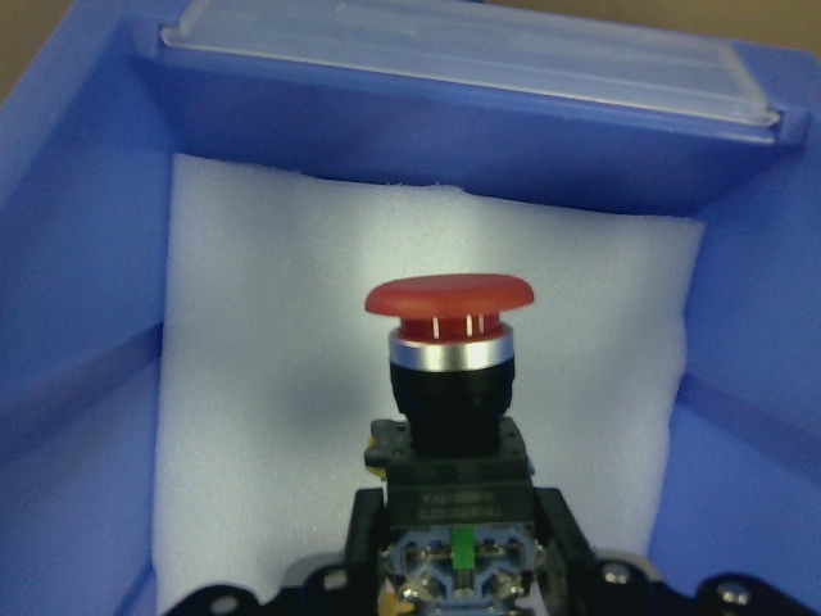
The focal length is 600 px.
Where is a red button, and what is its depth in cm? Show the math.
Pixel: (449, 307)
Endpoints: (372, 312), (529, 303)
Apparent size = sqrt((529 - 372)^2 + (312 - 303)^2) = 157 px
Actual size ≈ 3.6 cm
Distance from the camera = focal length * actual size / apparent size = 600 * 3.6 / 157 = 13.8 cm
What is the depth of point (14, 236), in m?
0.11
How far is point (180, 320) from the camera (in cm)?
19.1
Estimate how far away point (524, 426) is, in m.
0.21
